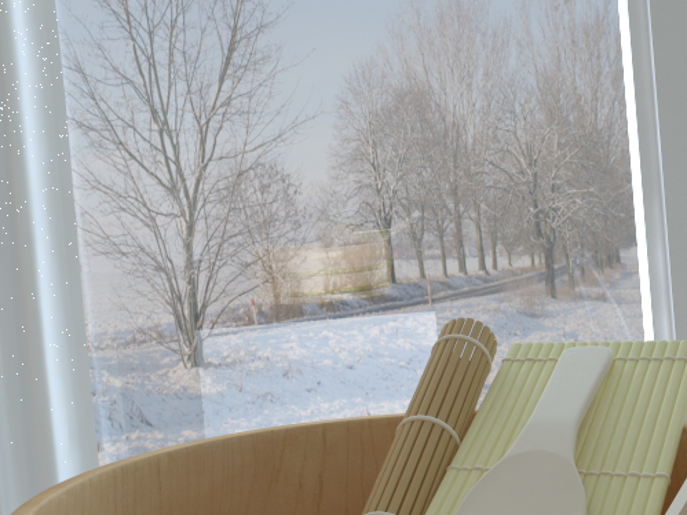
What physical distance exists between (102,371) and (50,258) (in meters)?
0.24

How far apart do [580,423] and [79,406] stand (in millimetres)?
1252

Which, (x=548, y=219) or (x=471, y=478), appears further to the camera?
(x=548, y=219)

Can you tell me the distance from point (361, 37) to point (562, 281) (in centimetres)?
50

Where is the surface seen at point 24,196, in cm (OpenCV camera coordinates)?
(-46, -9, 173)

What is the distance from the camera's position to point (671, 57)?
6.23 feet

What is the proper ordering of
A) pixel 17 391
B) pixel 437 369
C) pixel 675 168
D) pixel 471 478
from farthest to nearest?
pixel 675 168, pixel 17 391, pixel 437 369, pixel 471 478

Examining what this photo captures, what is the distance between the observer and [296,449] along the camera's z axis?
735mm

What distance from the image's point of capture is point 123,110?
75.1 inches

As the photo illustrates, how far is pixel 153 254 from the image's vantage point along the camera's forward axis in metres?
1.92

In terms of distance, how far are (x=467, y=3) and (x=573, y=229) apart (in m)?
0.39

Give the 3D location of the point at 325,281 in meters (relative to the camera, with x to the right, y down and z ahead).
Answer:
(-0.03, 0.04, 1.93)

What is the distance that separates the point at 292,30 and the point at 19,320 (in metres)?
0.62

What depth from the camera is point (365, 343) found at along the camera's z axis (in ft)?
6.36

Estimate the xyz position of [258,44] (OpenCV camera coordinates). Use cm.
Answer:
(-13, -34, 191)

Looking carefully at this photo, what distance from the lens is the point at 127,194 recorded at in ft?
6.28

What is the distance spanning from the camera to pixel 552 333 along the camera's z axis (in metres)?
1.95

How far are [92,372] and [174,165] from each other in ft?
1.16

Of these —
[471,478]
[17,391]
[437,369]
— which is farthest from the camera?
[17,391]

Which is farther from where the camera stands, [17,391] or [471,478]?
[17,391]

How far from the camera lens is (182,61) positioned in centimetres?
191

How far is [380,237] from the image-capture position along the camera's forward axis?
1.93 metres
